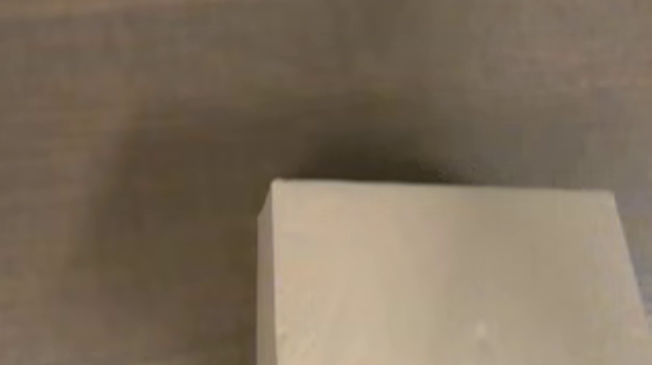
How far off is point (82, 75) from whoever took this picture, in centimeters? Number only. 45.2
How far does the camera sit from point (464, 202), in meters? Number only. 0.369
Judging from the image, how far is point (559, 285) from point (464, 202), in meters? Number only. 0.066
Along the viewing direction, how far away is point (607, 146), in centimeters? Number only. 50.8
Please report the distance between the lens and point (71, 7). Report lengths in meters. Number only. 0.461
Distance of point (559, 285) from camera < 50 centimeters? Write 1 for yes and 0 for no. 1
